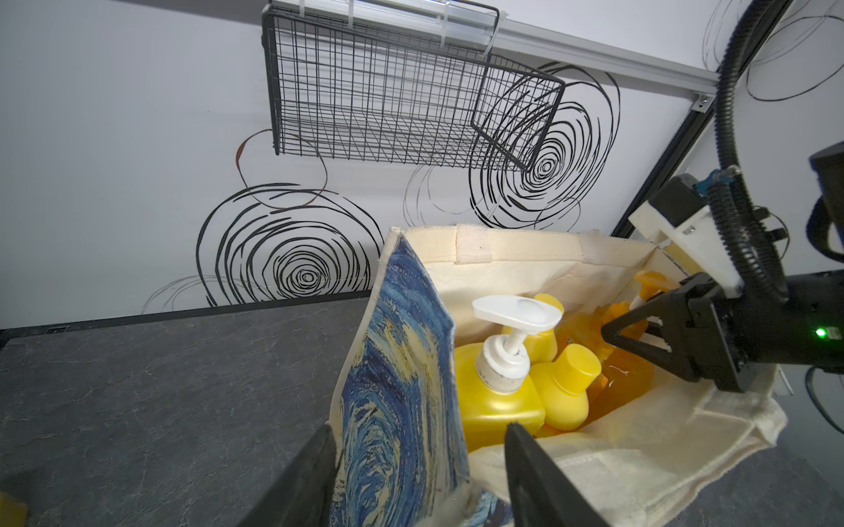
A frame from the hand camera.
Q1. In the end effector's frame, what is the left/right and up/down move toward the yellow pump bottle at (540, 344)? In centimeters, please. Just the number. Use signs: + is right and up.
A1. [10.9, -9.0]

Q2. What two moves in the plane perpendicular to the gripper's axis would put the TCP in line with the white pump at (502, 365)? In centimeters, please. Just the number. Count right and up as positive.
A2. [5.7, -6.0]

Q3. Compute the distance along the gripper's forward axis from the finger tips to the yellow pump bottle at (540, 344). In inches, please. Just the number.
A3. 5.7

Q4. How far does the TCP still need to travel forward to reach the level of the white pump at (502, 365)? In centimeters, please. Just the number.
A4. 9.0

